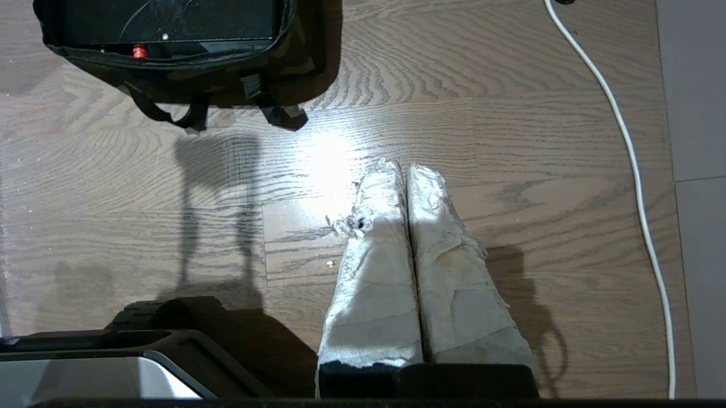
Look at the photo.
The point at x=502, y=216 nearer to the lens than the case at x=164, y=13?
no

